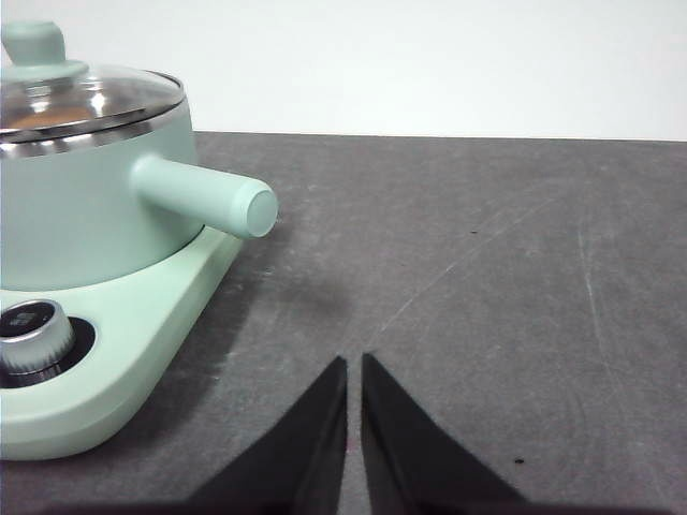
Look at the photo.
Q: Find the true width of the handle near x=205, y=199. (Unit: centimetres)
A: 2.9 cm.
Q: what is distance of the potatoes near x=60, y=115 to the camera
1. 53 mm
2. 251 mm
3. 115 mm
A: 2
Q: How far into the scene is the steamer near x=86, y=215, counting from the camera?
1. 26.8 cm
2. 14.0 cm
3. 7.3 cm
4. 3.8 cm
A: 1
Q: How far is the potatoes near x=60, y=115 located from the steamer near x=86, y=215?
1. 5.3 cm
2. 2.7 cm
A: 1
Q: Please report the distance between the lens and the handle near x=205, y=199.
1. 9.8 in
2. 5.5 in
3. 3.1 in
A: 1
